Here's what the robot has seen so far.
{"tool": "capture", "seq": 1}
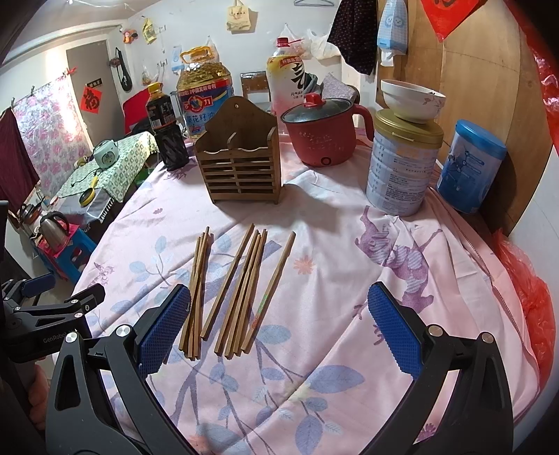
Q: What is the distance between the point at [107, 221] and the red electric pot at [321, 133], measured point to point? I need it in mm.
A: It's about 1789 mm.
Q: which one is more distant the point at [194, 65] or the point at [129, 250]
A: It's the point at [194, 65].
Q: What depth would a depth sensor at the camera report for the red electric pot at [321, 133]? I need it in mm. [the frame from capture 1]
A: The red electric pot at [321, 133] sits about 407 mm away.
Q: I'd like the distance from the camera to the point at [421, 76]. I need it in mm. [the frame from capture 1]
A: Approximately 507 mm.
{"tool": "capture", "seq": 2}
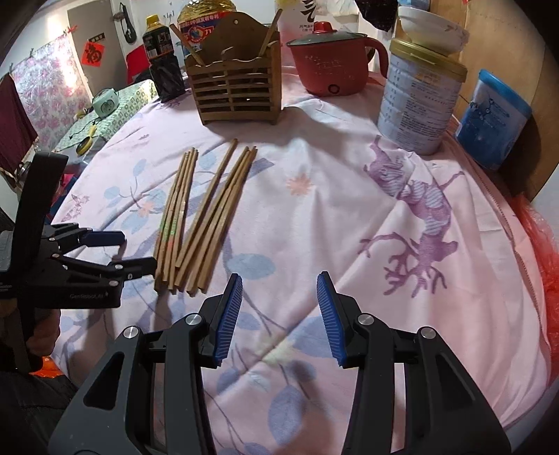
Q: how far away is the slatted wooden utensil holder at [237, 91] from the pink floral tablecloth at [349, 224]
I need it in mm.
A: I'd say 263 mm.
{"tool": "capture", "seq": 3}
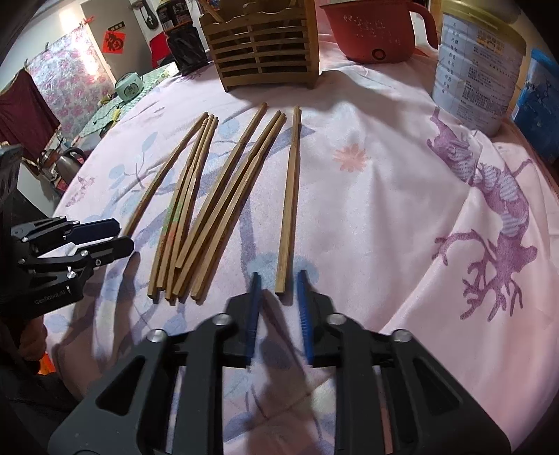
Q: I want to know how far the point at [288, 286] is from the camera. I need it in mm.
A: The point at [288, 286] sits about 127 mm away.
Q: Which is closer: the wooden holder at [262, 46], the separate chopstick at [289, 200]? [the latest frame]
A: the separate chopstick
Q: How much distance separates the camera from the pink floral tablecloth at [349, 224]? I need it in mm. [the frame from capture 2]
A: Its depth is about 217 mm.
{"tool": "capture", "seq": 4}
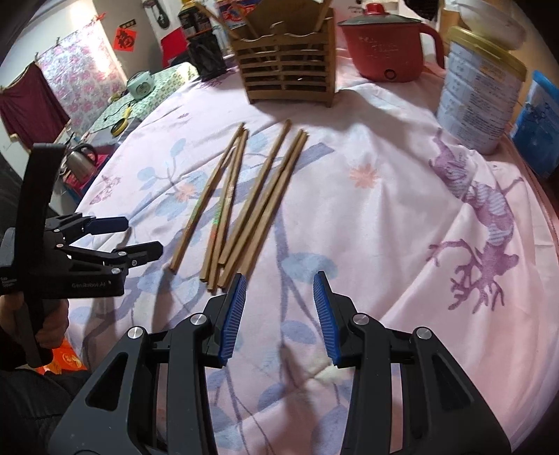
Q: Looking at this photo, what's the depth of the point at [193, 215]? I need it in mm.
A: Roughly 211 mm.
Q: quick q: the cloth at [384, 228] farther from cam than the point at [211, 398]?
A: Yes.
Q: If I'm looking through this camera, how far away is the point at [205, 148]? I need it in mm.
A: Roughly 272 mm from the viewpoint.
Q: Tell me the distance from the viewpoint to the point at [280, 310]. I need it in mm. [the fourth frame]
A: 154 mm.
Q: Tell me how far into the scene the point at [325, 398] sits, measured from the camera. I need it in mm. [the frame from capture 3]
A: The depth is 88 mm.
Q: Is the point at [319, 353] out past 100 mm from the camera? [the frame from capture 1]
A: Yes.
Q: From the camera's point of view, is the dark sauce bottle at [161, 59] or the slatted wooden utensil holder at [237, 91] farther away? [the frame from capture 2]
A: The dark sauce bottle, it's more distant.
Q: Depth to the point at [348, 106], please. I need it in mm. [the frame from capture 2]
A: I'd estimate 357 mm.
